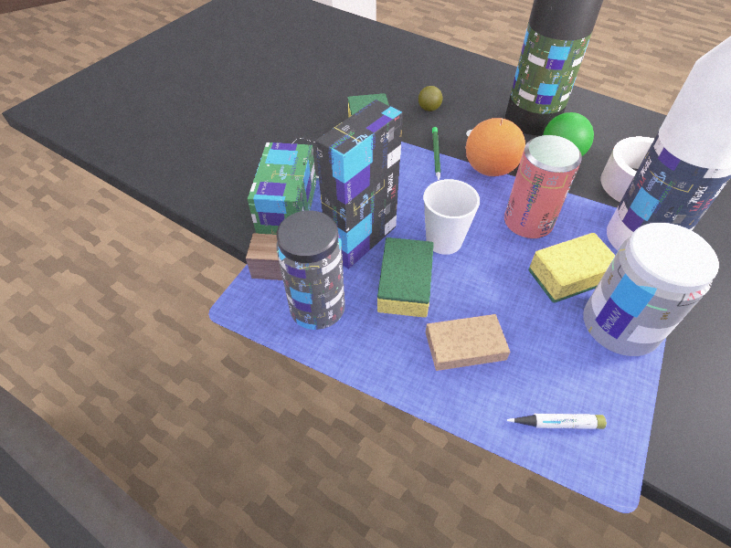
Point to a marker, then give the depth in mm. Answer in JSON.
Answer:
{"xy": [563, 421], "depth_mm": 509}

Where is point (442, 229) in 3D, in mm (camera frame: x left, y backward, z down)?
(-93, -616, -53)

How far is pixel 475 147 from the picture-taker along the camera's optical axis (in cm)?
70.9

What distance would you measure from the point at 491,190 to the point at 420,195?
0.102 metres

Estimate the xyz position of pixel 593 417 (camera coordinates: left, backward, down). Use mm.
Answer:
(-228, -511, 144)

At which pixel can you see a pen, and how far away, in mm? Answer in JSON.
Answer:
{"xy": [436, 152], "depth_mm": 773}

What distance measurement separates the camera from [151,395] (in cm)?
127.8

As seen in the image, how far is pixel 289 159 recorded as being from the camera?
670 millimetres

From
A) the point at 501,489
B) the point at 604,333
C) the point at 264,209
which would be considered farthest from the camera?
the point at 501,489

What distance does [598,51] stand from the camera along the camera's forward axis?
228.2cm

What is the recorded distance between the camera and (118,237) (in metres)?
1.604

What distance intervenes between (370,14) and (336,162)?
135.5 cm

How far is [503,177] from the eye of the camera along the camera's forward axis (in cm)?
75.1

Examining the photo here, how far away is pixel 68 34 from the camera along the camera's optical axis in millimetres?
2389

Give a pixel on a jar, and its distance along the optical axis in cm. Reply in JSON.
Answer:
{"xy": [312, 268], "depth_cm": 49.8}

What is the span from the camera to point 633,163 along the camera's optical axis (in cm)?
75.7

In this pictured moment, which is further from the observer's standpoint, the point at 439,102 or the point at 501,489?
the point at 501,489

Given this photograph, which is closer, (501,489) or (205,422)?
(501,489)

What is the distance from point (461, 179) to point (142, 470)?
97.1cm

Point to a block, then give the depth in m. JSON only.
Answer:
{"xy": [263, 258], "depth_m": 0.605}

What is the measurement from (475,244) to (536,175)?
120 mm
